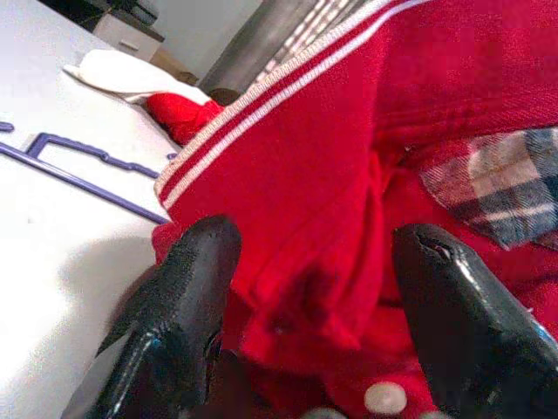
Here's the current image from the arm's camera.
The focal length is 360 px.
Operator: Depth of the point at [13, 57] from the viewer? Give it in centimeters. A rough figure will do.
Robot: 35 cm
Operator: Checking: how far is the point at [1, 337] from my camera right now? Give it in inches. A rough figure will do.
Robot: 6 in
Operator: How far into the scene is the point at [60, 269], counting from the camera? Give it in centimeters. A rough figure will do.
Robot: 19 cm
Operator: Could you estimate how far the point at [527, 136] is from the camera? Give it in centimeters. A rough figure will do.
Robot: 14 cm
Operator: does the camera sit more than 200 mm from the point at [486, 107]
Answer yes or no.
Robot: no
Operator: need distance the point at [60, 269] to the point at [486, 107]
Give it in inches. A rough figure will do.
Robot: 9 in
